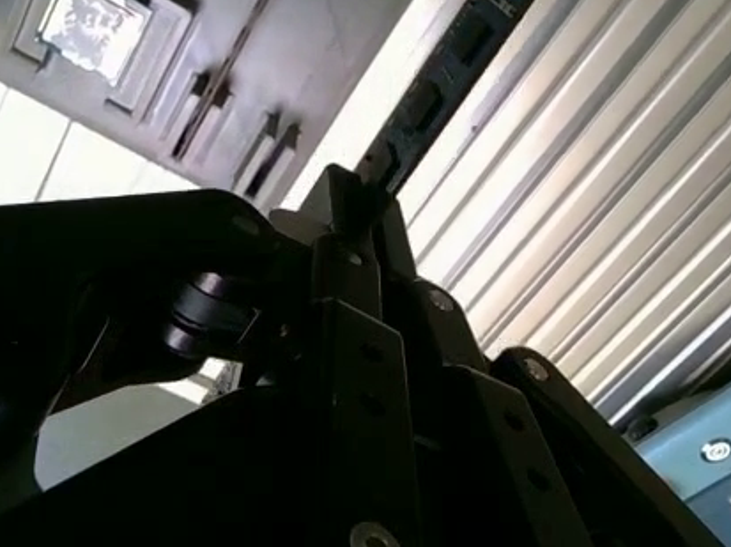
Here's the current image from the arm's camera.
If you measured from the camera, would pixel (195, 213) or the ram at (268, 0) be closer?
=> Pixel (195, 213) is closer.
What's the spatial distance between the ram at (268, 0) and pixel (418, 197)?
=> Close to 4.6 inches.
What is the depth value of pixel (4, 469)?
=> About 2.7 inches.
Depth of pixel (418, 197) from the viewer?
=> It's about 13.5 inches away.
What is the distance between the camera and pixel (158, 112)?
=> Approximately 11.9 inches.
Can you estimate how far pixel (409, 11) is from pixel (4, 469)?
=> About 10.5 inches apart.
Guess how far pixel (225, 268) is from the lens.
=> It's 4.0 inches away.
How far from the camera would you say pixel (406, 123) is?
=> It's roughly 5.7 inches from the lens.
